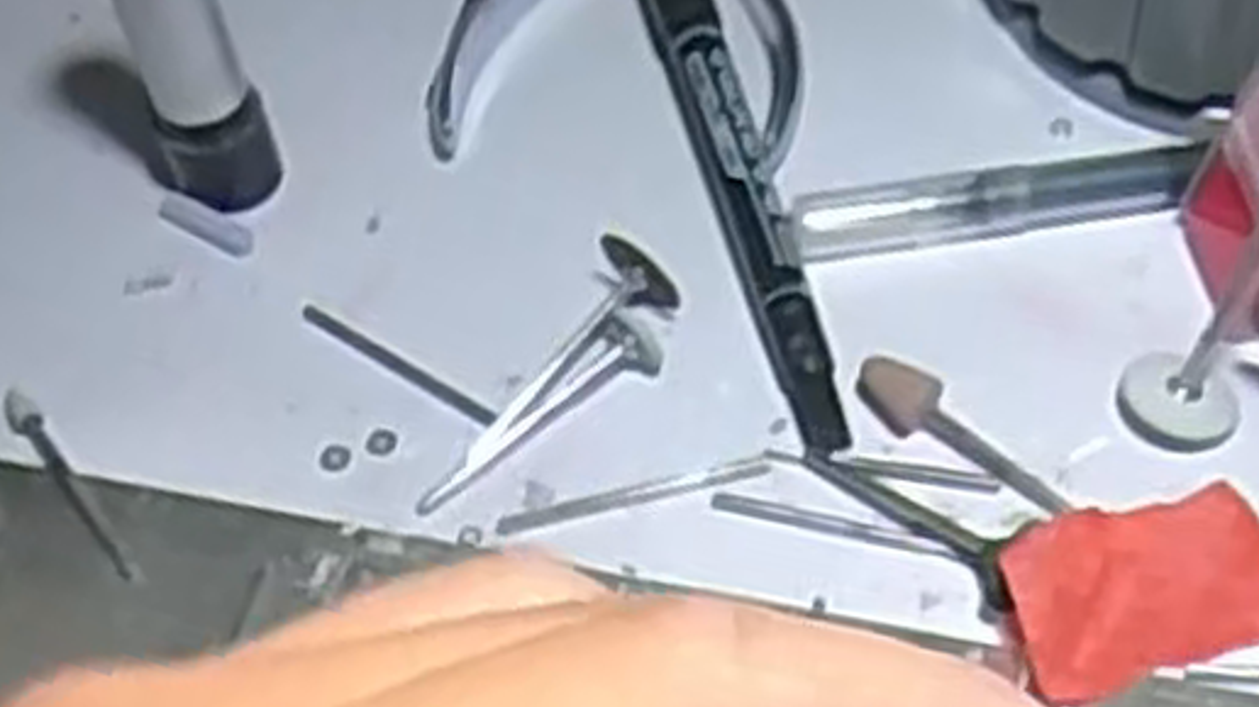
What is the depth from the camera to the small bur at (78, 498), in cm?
30.5
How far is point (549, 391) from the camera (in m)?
0.30
